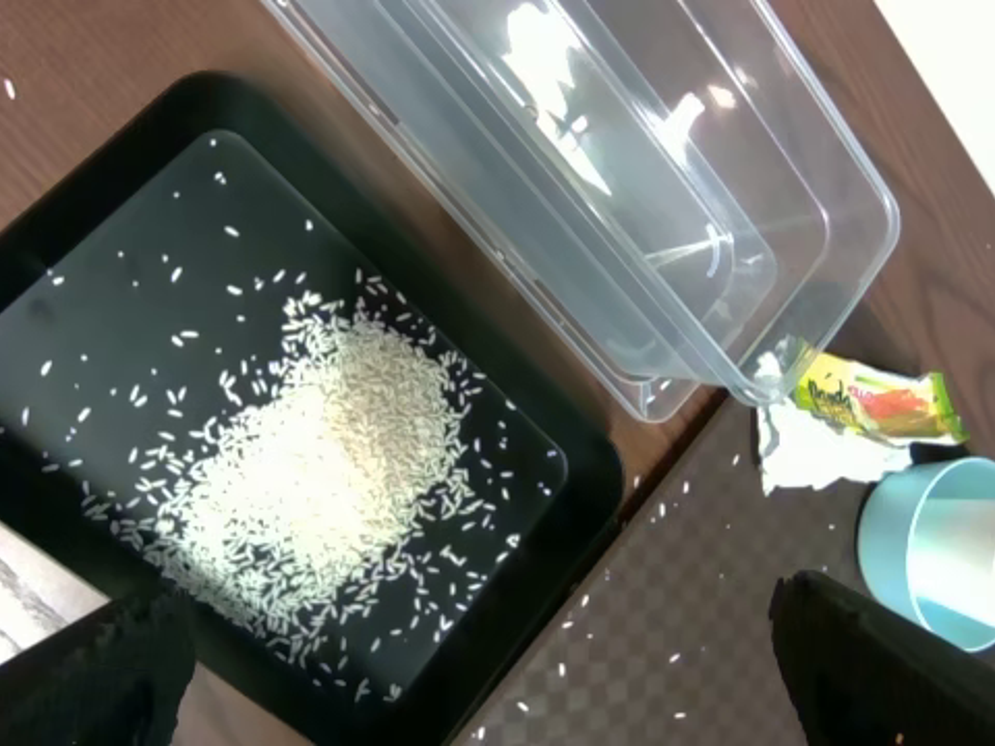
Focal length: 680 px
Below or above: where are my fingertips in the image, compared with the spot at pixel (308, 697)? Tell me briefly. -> In the image, the fingertips are above the spot at pixel (308, 697).
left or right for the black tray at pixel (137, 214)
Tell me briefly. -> For alignment with the black tray at pixel (137, 214), the direction of travel is left.
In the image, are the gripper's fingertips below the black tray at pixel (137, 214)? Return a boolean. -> True.
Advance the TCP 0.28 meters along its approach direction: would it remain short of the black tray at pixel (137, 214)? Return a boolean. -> false
